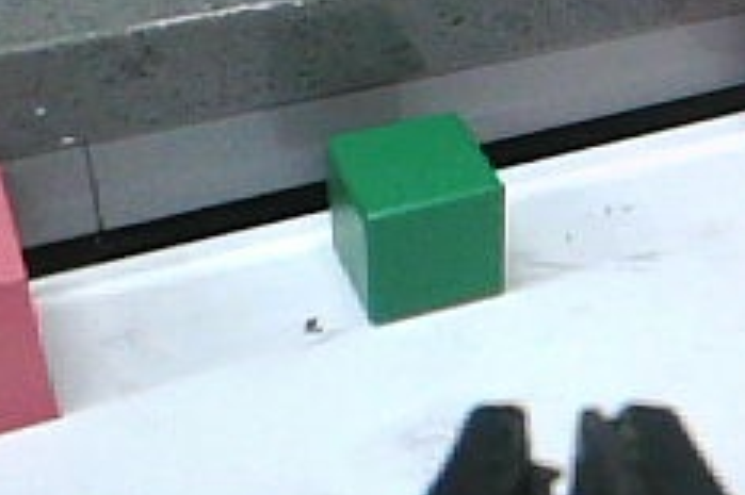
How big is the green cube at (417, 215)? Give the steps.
Actual size ≈ 6.5 cm
Opposite edges: (398, 122), (437, 306)
Size in pixels = sqrt((437 - 398)^2 + (306 - 122)^2) = 188 px
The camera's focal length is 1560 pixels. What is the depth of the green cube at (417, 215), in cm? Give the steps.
Depth = focal length * actual size / size in pixels = 1560 * 6.5 / 188 = 53.9 cm
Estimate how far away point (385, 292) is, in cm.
52.4
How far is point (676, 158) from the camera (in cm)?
61.4
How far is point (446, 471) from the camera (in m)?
0.104
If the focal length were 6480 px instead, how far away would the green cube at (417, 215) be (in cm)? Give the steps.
Depth = focal length * actual size / size in pixels = 6480 * 6.5 / 188 = 224.0 cm
